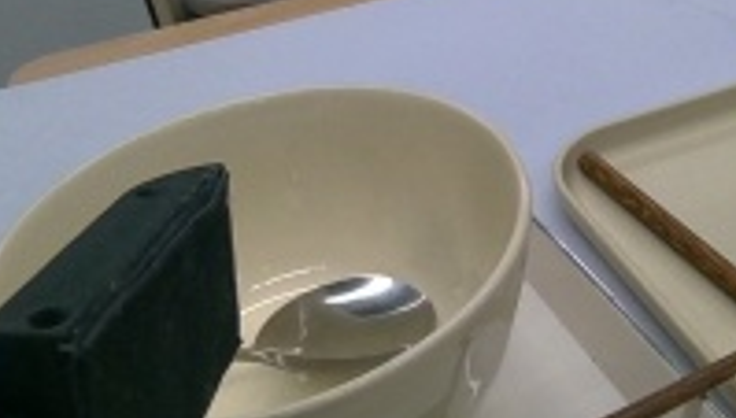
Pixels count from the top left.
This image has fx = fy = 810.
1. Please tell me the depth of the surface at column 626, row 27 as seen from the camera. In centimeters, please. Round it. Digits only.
38
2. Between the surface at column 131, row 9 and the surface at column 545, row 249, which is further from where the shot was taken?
surface at column 131, row 9
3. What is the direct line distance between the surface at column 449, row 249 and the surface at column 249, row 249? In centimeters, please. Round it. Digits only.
6
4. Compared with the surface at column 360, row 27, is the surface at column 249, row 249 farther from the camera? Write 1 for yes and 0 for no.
0
